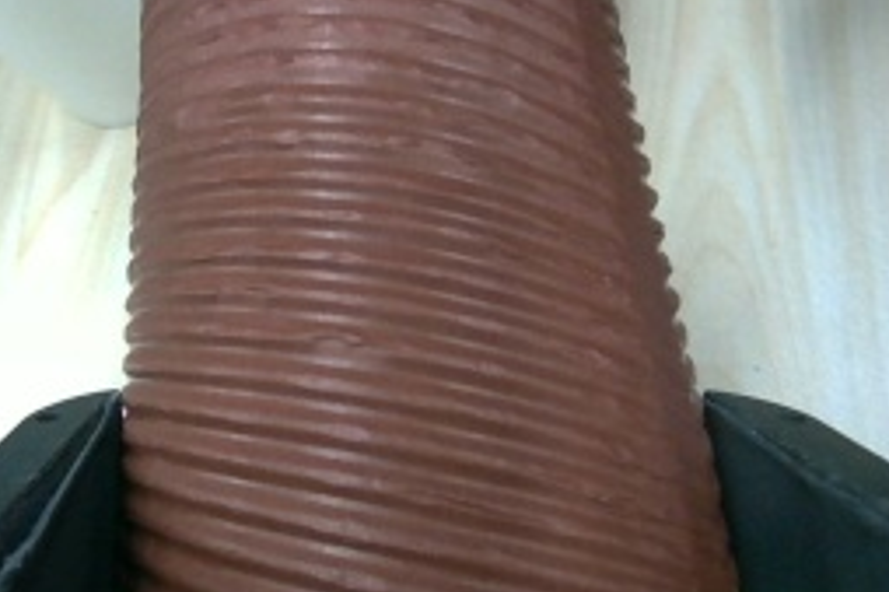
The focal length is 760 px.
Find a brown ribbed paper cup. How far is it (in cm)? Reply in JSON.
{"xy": [432, 583], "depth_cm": 6.4}
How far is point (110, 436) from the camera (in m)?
0.083
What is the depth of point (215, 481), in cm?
7.0
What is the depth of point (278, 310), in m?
0.070
